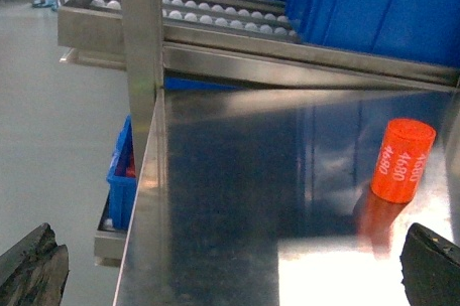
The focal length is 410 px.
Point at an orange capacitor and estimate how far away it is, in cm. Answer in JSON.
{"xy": [408, 140], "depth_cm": 41.6}
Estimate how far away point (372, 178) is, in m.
0.470
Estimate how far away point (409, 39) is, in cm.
80.0
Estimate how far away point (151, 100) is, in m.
0.757
